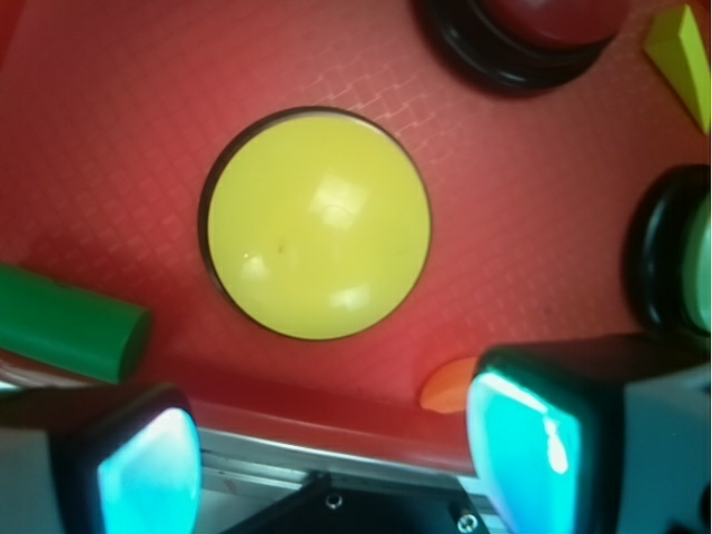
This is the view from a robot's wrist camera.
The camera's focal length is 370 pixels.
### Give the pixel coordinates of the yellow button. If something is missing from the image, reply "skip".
(317, 223)

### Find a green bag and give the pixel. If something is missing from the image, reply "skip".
skip

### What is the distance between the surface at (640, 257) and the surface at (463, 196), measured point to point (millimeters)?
around 88 mm

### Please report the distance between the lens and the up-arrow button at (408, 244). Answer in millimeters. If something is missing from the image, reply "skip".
skip

